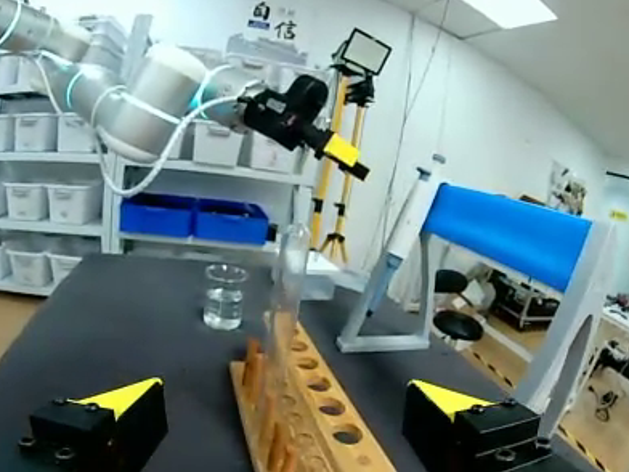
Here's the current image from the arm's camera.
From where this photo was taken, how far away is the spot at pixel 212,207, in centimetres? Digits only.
218.6
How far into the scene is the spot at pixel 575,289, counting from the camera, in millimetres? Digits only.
210
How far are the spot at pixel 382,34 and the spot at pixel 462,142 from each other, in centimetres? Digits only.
122.9
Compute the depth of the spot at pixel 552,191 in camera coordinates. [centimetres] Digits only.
353.0
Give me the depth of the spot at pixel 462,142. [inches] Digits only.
114.8
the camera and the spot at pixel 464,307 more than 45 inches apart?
yes
